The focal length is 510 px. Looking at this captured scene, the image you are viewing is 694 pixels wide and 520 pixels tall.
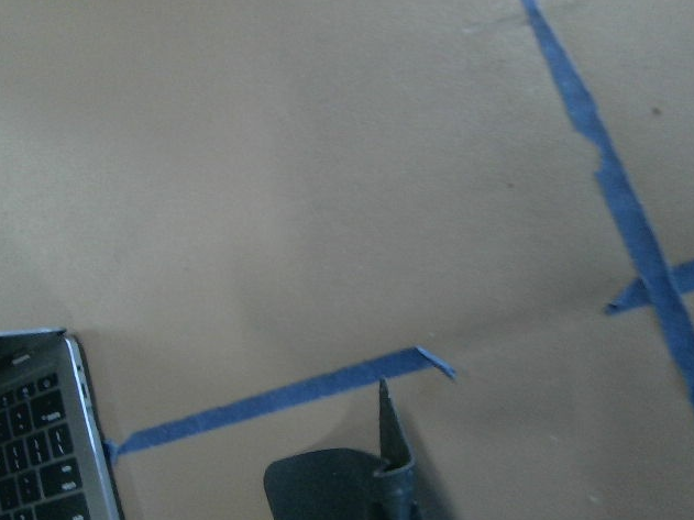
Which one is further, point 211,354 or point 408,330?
point 211,354

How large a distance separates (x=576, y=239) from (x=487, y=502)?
10.7cm

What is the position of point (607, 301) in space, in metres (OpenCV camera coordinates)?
(0.095, 0.015, 0.185)

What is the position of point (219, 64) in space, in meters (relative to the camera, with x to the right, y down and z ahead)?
(-0.065, -0.100, 0.259)

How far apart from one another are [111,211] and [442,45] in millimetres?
196

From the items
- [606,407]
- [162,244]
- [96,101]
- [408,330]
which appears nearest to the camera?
[606,407]

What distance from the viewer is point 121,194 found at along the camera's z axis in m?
0.28

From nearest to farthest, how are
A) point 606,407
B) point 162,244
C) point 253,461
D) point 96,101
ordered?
point 606,407, point 253,461, point 162,244, point 96,101

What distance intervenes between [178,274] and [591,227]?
7.59 inches

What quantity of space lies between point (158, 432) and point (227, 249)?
0.333 feet

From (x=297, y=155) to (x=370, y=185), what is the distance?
0.131 feet

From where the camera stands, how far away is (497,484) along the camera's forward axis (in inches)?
7.73

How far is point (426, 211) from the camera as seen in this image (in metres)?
0.21

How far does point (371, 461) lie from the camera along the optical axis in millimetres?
210

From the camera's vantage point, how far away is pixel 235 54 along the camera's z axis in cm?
25.5

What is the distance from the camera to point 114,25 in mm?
289

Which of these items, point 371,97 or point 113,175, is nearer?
point 371,97

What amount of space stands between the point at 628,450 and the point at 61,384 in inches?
10.82

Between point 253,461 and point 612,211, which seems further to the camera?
point 253,461

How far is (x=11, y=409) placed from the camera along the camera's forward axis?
0.29m

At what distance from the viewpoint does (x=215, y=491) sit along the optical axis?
0.798 ft

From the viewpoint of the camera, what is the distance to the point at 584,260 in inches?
7.41

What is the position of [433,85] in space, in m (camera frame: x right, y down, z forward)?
(0.037, -0.074, 0.214)
